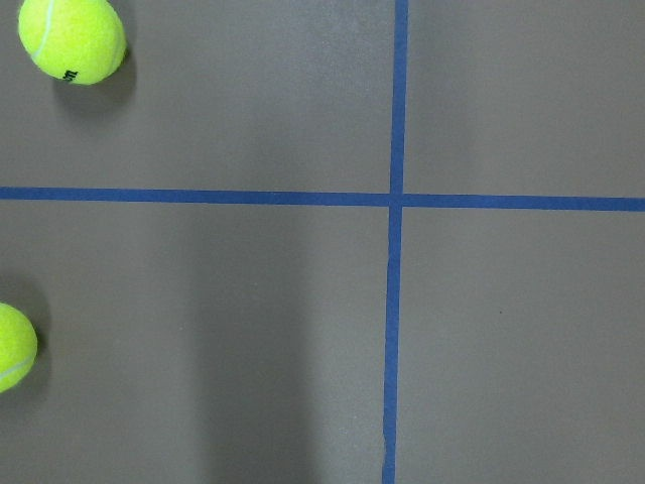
From the camera, how far is point x=293, y=195?
A: 21.6 centimeters
B: 36.2 centimeters
Answer: B: 36.2 centimeters
Judge whether point x=502, y=250 lies more than 70 centimeters away from the camera.
A: Yes
B: No
Answer: B: No
How far into the scene is point x=529, y=53, counting from the camera?
A: 35.1 centimeters
B: 67.1 centimeters
Answer: A: 35.1 centimeters
From this vantage point, how far off is point x=67, y=463?
A: 10.5 centimeters
B: 70.6 centimeters
C: 19.9 centimeters
D: 37.5 centimeters
Answer: D: 37.5 centimeters
So how far away from us is point x=98, y=92 in this picture?
A: 37.0 centimeters
B: 53.3 centimeters
Answer: A: 37.0 centimeters
